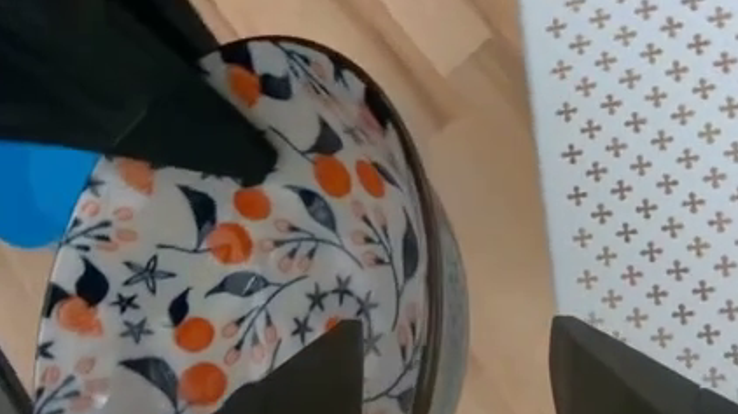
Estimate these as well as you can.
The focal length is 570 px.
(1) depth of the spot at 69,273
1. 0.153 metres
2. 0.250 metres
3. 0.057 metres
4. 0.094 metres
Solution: 1
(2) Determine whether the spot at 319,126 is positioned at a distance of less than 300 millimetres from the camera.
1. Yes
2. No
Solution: 1
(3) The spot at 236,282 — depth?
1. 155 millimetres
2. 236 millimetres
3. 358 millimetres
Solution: 1
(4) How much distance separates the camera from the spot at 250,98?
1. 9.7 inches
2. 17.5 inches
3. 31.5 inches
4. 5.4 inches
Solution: 4
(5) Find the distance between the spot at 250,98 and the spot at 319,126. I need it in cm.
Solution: 1.9 centimetres
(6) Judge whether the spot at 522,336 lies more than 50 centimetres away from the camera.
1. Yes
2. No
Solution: 2
